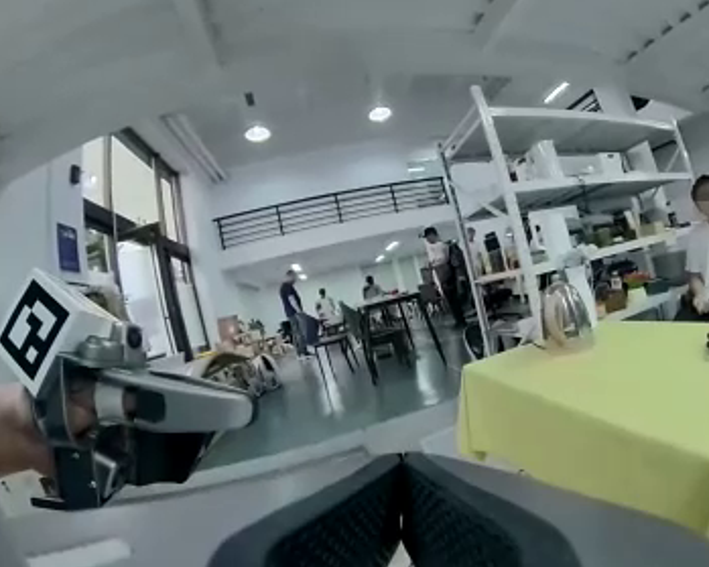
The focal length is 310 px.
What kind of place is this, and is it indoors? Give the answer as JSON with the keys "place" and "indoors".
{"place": "large open room with a railed balcony", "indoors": true}

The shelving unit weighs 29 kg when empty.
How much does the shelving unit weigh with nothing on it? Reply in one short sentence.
It weighs 29 kg when empty.

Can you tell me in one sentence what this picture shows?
It shows a wide-angle view past a gripper's dark jaws into a bright, high-ceilinged room with people, tables, chairs, a white shelving unit and a table covered with a yellow-green cloth.

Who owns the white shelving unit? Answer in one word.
Unknown

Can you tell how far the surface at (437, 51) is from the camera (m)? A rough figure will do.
2.0m

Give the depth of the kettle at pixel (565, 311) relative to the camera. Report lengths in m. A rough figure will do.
0.8m

